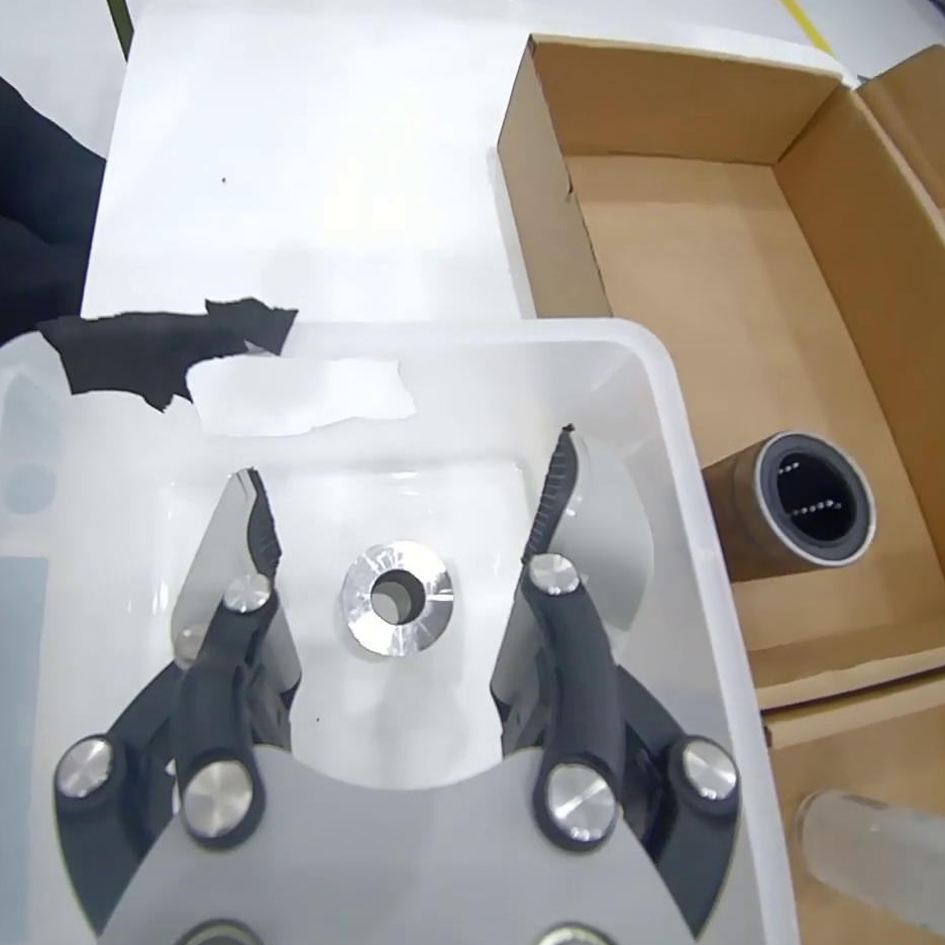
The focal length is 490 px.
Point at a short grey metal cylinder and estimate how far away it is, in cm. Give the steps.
Position in the image: (803, 515)
Edges: (775, 435), (808, 569)
Size in the image = √((808 − 775)² + (569 − 435)²) = 138 px
True size ≈ 4.9 cm
Depth = focal length × true size / size in the image = 490 × 4.9 / 138 = 17.4 cm
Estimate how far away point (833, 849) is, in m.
0.177
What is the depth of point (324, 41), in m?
0.321
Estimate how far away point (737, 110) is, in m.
0.282
